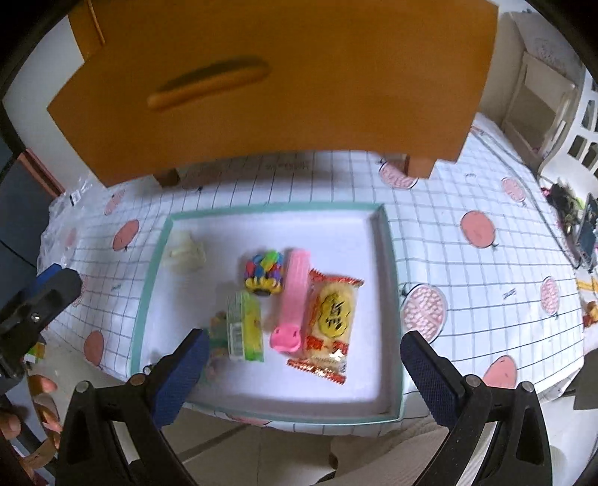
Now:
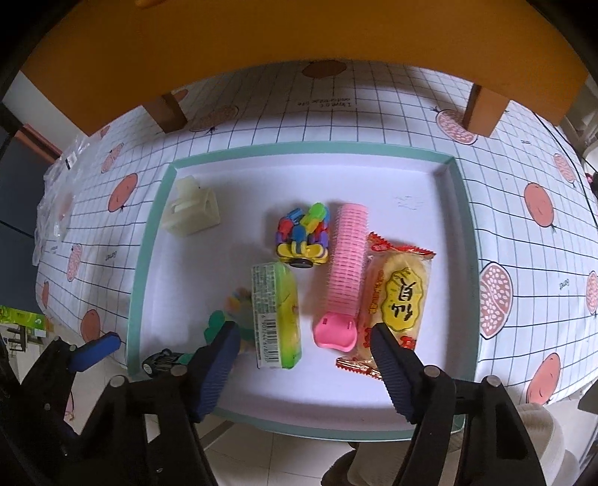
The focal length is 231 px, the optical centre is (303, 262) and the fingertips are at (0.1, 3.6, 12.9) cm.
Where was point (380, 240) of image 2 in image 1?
[318, 274]
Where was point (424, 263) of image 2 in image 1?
[353, 289]
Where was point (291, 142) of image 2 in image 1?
[259, 204]
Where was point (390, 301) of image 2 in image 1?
[324, 316]
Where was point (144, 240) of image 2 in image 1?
[147, 277]
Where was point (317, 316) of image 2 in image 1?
[273, 328]
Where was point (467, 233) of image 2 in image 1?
[391, 264]
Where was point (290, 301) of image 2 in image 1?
[252, 317]
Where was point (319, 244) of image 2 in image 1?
[274, 278]
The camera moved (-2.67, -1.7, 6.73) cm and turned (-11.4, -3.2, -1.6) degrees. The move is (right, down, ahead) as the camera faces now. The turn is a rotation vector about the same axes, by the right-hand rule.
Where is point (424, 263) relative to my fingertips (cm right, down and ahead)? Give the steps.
Same point in image 1: (353, 289)
Lens distortion: too large to triangulate
Depth by eye ≈ 14.6 cm
Right of the camera ≈ 8.6 cm
Down from the camera ≈ 0.1 cm
From the fingertips = (right, down, depth) − fingertips = (8.6, 0.1, 14.6) − (0.1, 3.6, 12.9) = (8.5, -3.5, 1.7) cm
Between the fingers? no
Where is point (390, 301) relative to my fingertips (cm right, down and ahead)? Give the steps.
Same point in image 1: (324, 316)
Lens distortion: too large to triangulate
Depth by eye ≈ 14.2 cm
Right of the camera ≈ 5.7 cm
Down from the camera ≈ 2.6 cm
From the fingertips = (right, down, depth) − fingertips = (5.7, 2.6, 14.2) − (0.1, 3.6, 12.9) = (5.6, -1.0, 1.3) cm
Between the fingers? no
